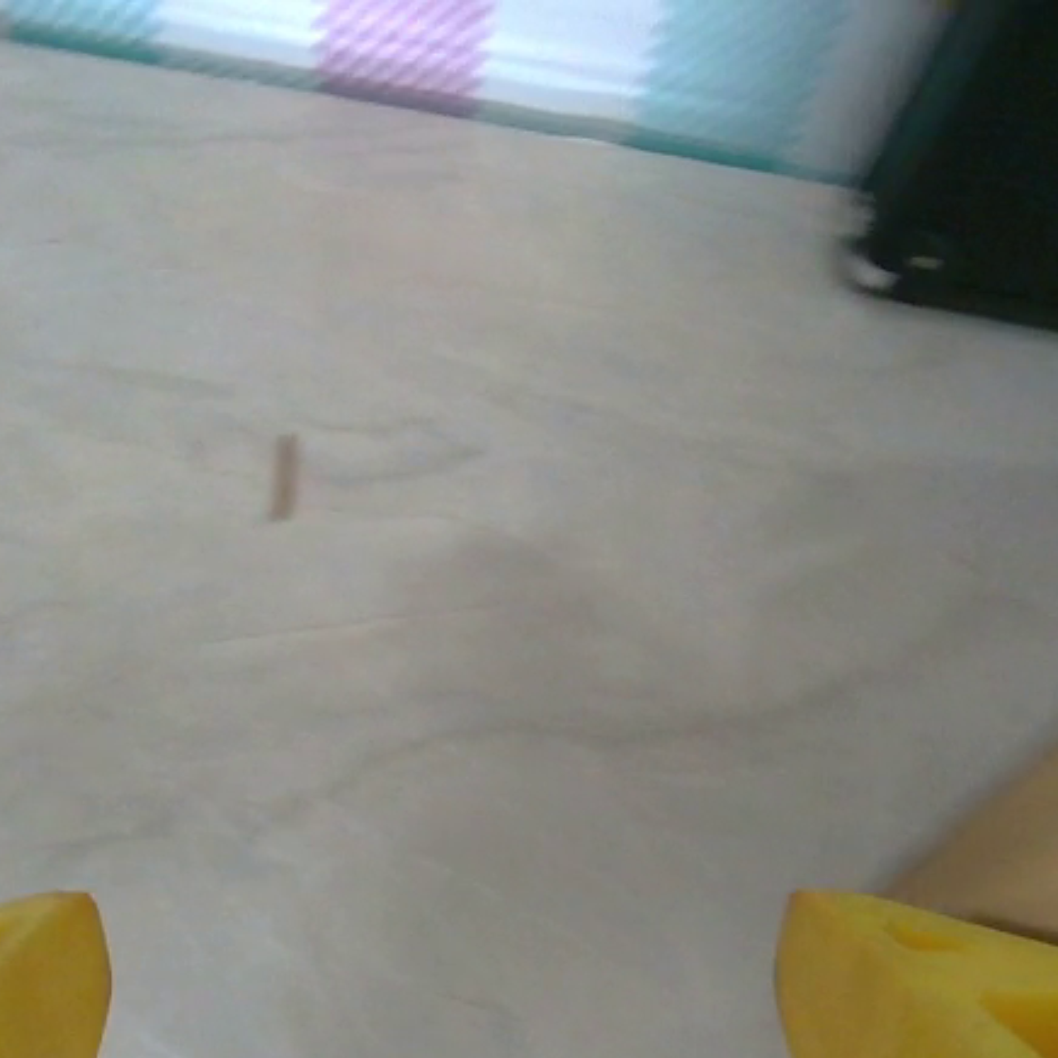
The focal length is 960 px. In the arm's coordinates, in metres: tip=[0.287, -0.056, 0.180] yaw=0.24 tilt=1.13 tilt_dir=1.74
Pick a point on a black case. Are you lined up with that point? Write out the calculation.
Black case: at (1042, 188)
Where the gripper would land, going straight down: below the image
Error right in the image ≈ 0.263 m
Error up in the image ≈ 0.335 m
Image right, in the arm's axes = (cos(yaw), sin(yaw)) = (cos(0.24), sin(0.24)) = (0.971, 0.238)
Image up, in the arm's axes = (-sin(yaw), cos(yaw)) = (-0.238, 0.971)
Move = error right × image right + error up × image up = 0.263 × (0.971, 0.238) + 0.335 × (-0.238, 0.971) = (0.176, 0.388) m
New position = tip + move = (0.287, -0.056) + (0.176, 0.388) = (0.463, 0.332) m
Length of the move = √(0.176² + 0.388²) = 0.426 m
Lined up (within 0.02 m)? 0.426 ≥ 0.02, so no
